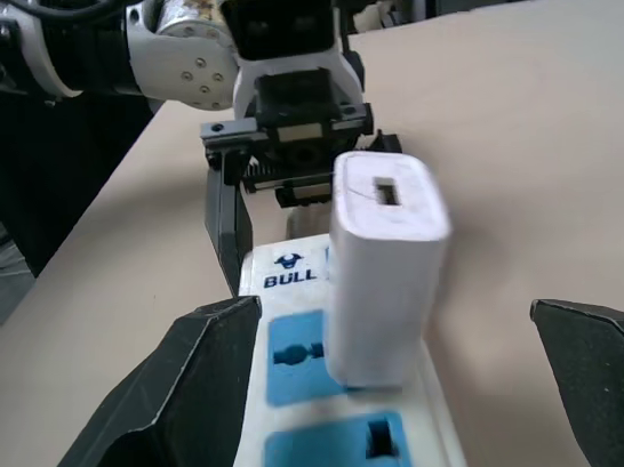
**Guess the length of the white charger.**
Around 0.063 meters

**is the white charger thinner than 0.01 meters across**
No

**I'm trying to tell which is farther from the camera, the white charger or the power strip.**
The power strip

